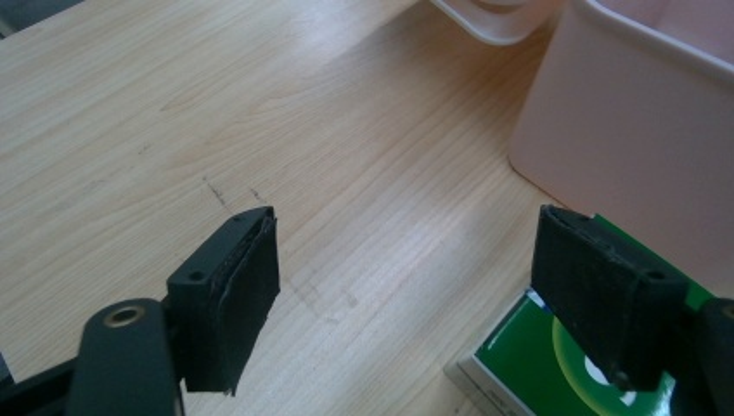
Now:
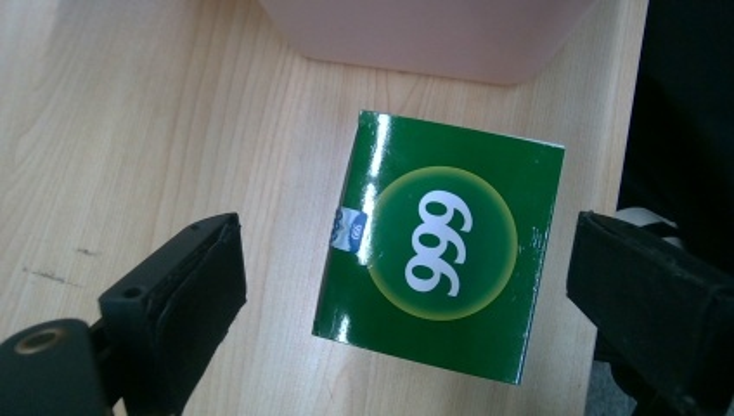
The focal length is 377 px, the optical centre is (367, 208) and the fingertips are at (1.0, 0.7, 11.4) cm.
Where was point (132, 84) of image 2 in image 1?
[371, 111]
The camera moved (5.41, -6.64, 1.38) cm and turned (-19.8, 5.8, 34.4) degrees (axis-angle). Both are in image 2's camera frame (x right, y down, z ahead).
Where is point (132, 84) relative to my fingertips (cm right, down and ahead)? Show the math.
In image 1: (371, 111)
Lens distortion: small
Corrected for the turn = (371, 111) rotated by (19.8, -5.8, -34.4) degrees = (224, -11)
Parallax in y = -11 − 84 = -95 px
Pixels from centre = -11 − 208 = -219 px
Depth = (focal length × move down − pixels from centre × move ahead) ÷ parallax = (377 × (-6.64) − (-219) × 1.38) ÷ (-95) = (-2503.28 − (-302.22)) ÷ (-95) = -2201.06 ÷ (-95) = 23.2 cm
Right of the camera ≈ -14.6 cm
Down from the camera ≈ -7.7 cm
From the fingertips = (right, down, depth) − fingertips = (-14.6, -7.7, 23.2) − (1.0, 0.7, 11.4) = (-15.6, -8.4, 11.8) cm
Between the fingers? no
